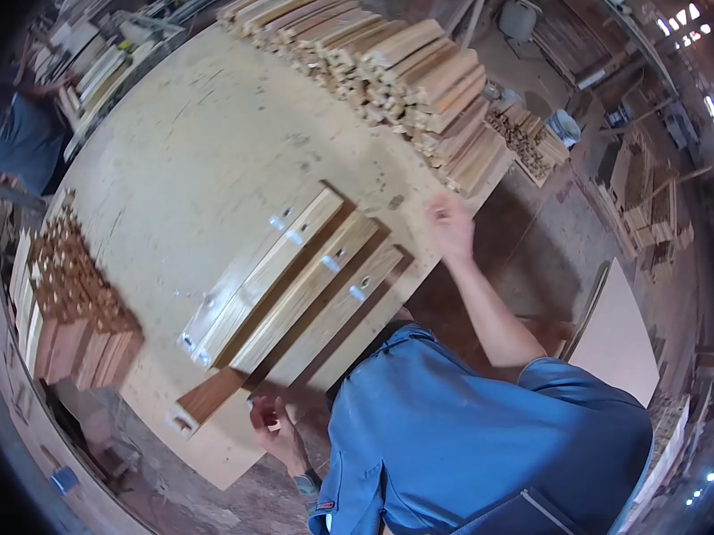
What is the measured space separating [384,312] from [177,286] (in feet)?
1.538

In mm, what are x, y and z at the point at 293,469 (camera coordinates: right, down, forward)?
(-119, 354, 374)

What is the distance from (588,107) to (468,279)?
3.343 meters

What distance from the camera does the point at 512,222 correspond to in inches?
62.78

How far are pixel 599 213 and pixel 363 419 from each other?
2.673 metres

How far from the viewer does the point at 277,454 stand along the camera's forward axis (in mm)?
381

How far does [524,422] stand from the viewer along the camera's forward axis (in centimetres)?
17.3

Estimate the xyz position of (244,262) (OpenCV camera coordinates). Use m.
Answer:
(-0.221, -0.007, 0.505)

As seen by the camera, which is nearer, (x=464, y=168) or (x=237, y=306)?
(x=237, y=306)

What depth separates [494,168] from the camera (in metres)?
0.617

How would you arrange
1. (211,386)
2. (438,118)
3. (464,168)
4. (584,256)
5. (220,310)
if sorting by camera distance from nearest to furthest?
(211,386) → (438,118) → (220,310) → (464,168) → (584,256)

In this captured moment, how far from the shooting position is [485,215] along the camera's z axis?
156.8cm

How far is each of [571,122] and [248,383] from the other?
2.523 m

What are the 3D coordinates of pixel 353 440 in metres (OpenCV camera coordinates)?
(-0.009, 0.241, 0.326)

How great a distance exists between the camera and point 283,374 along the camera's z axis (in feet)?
1.647

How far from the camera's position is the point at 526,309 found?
1.526 meters

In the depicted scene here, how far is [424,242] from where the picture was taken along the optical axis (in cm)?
58.9

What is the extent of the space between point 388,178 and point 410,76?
9.42 inches

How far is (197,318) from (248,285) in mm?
138

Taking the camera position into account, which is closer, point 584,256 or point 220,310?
point 220,310

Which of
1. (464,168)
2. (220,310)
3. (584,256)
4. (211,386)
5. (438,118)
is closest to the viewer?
(211,386)

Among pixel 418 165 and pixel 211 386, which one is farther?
pixel 418 165

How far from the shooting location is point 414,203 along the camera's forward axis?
0.597 metres
